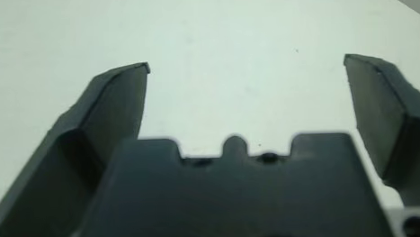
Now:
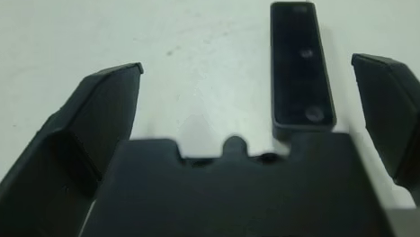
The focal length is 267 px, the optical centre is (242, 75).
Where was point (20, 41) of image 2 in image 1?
[7, 154]
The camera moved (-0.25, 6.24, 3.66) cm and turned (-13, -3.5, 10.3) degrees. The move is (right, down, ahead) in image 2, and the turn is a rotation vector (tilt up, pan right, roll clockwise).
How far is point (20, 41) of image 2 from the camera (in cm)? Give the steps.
Same point in image 1: (7, 154)
Lens distortion: small
With the camera's turn undone = (7, 154) rotated by (13, 3.5, -10.3) degrees = (56, 124)
Disparity in y = 124 - 41 = 83 px
Pixels from centre = 124 - 75 = 49 px
Depth = (focal length · move down - pixels from centre · move ahead) / disparity = (267 · 6.24 - 49 · 3.66) / 83 = (1666.08 - 179.34) / 83 = 1486.74 / 83 = 17.9 cm
